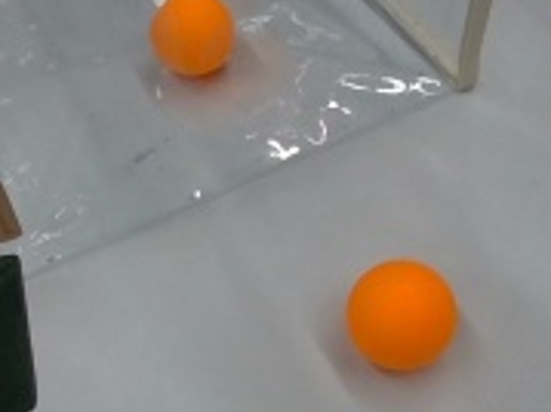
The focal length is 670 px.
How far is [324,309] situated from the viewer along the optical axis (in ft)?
0.861

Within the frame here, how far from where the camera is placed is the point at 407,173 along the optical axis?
30.0 cm

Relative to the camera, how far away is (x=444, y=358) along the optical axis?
0.817 feet

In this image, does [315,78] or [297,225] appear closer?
[297,225]

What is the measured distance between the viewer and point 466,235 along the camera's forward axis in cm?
28.1

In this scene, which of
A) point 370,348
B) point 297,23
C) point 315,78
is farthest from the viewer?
point 297,23

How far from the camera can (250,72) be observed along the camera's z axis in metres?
0.339

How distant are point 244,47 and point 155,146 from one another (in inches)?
3.00

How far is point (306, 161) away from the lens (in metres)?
0.305

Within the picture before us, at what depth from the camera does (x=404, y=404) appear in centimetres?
24.0

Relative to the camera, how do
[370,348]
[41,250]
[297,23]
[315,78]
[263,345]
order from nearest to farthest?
[370,348] < [263,345] < [41,250] < [315,78] < [297,23]

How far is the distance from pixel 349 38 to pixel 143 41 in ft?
0.350

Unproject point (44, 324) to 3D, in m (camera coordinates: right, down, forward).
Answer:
(-0.089, 0.046, 0.261)

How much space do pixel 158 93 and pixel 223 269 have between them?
105 millimetres

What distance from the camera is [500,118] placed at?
0.319m

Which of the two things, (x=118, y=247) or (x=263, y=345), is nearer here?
(x=263, y=345)

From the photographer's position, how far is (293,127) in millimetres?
317

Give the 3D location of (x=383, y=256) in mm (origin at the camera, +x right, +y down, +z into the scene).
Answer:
(45, 21, 276)

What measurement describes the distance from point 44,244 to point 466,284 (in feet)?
0.573

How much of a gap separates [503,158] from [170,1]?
17.0 centimetres

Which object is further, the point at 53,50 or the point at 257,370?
the point at 53,50

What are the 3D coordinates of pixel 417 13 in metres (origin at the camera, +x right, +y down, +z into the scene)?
(0.075, -0.101, 0.355)

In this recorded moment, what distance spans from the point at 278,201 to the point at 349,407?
0.095 metres
